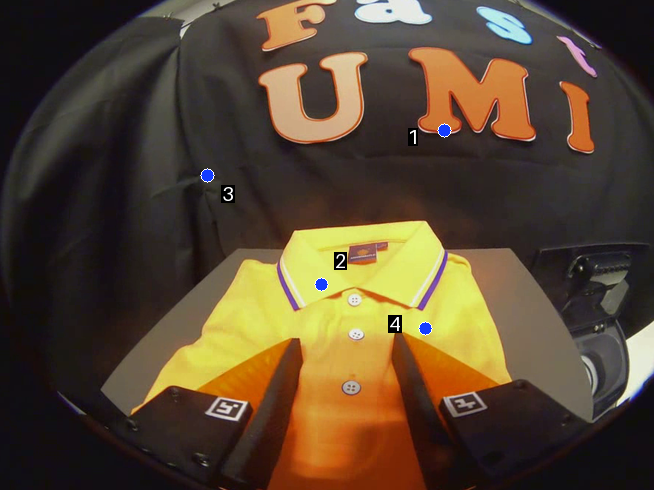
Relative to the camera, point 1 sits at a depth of 0.529m.
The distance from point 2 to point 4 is 0.099m.
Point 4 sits 0.159m from the camera.
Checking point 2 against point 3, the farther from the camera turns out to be point 3.
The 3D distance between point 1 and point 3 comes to 0.773m.
